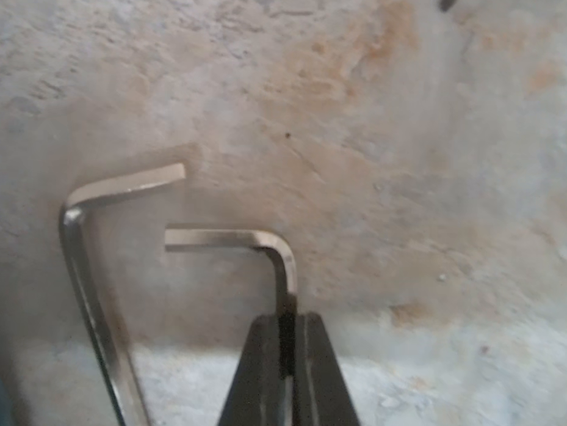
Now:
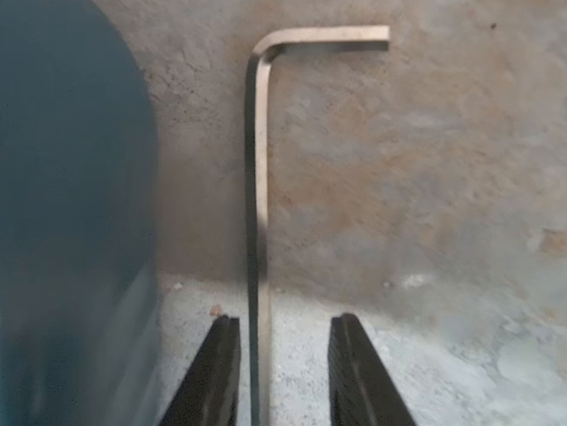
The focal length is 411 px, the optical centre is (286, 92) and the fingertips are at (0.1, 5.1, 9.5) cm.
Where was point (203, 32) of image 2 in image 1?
[13, 198]
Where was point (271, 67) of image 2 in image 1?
[85, 220]
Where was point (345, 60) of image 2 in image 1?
[159, 194]
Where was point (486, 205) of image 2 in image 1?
[331, 297]
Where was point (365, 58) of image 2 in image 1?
[177, 189]
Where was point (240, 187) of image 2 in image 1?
[88, 337]
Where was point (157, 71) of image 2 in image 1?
out of view
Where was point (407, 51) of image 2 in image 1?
[214, 175]
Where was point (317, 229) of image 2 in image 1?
[179, 356]
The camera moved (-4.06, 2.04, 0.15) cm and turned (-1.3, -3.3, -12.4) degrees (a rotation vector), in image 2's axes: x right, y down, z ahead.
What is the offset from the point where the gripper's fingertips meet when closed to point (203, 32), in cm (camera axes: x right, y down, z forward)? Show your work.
In image 1: (13, 198)
Lens distortion: small
Without the rotation = (13, 198) rotated by (1.3, 3.3, 12.4) degrees = (32, 129)
Parallax in x = 32 − 203 = -171 px
Pixels from centre = 32 − 286 = -254 px
Depth = (focal length × move right − pixels from centre × move ahead) / parallax = (411 × (-4.06) − (-254) × 0.15) / (-171) = (-1668.66 − (-38.1)) / (-171) = -1630.56 / (-171) = 9.5 cm
Right of the camera = (x − centre x) × depth / focal length = (203 − 286) × 9.5 / 411 = -1.9 cm
Down from the camera = (y − centre y) × depth / focal length = (32 − 92) × 9.5 / 411 = -1.4 cm
Offset = (right, down, depth) − fingertips = (-1.9, -1.4, 9.5) − (0.1, 5.1, 9.5) = (-2.0, -6.5, 0.0) cm
Between the fingers? no
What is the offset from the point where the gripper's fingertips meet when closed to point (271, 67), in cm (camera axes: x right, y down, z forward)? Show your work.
In image 1: (85, 220)
Lens distortion: small
Without the rotation = (85, 220) rotated by (1.3, 3.3, 12.4) degrees = (94, 165)
Parallax in x = 94 − 271 = -177 px
Pixels from centre = 94 − 286 = -192 px
Depth = (focal length × move right − pixels from centre × move ahead) / parallax = (411 × (-4.06) − (-192) × 0.15) / (-177) = (-1668.66 − (-28.8)) / (-177) = -1639.86 / (-177) = 9.3 cm
Right of the camera = (x − centre x) × depth / focal length = (271 − 286) × 9.3 / 411 = -0.3 cm
Down from the camera = (y − centre y) × depth / focal length = (67 − 92) × 9.3 / 411 = -0.6 cm
Offset = (right, down, depth) − fingertips = (-0.3, -0.6, 9.3) − (0.1, 5.1, 9.5) = (-0.4, -5.7, -0.2) cm
Between the fingers? no
